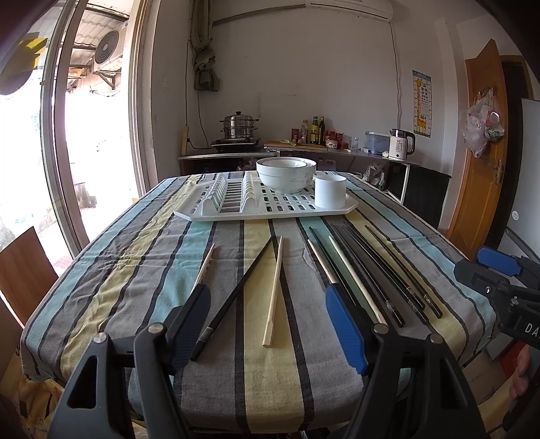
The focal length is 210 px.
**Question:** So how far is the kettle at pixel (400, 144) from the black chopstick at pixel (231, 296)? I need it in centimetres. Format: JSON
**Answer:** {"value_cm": 156.3}

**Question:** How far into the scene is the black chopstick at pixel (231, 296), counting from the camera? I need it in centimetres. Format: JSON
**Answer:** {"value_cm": 22.1}

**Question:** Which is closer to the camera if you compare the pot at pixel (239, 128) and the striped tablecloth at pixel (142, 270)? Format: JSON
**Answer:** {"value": "striped tablecloth"}

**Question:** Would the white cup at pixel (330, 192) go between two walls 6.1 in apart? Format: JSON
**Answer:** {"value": true}

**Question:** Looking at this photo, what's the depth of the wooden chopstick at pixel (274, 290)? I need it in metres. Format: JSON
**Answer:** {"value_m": 0.225}

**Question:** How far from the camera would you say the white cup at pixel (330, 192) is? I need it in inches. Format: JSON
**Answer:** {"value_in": 15.7}

